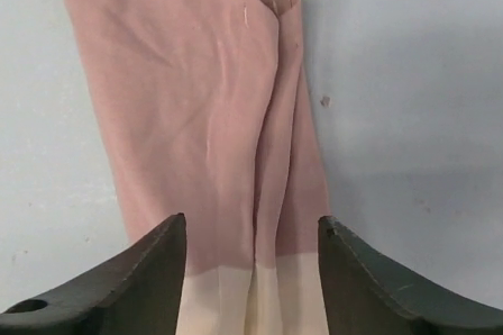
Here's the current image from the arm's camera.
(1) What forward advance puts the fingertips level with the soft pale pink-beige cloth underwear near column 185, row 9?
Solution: 2.9 inches
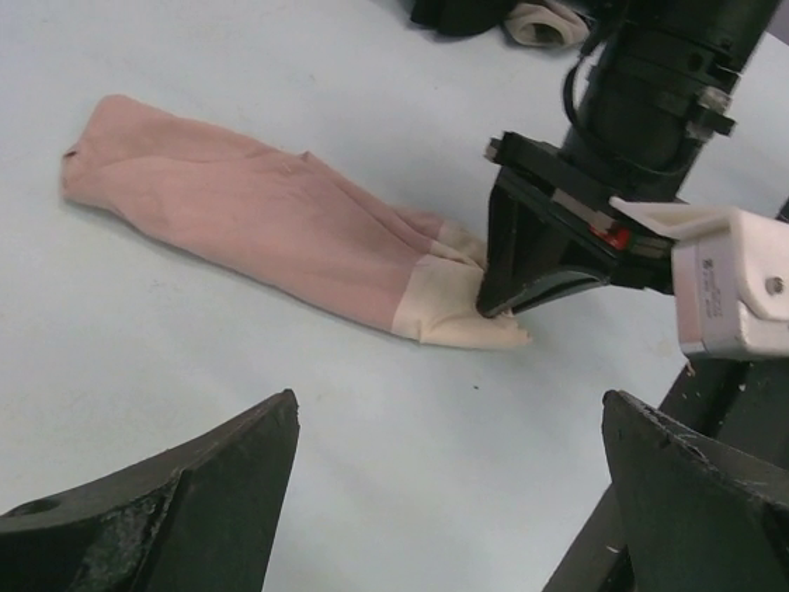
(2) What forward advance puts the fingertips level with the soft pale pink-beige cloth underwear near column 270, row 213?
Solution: 7.2 inches
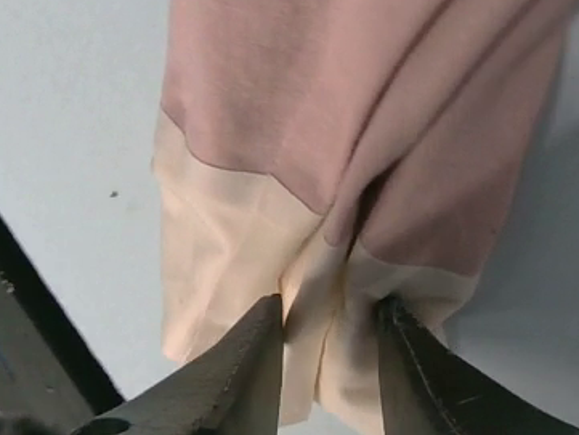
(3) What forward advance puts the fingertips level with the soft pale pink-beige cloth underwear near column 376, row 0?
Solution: 0.9 inches
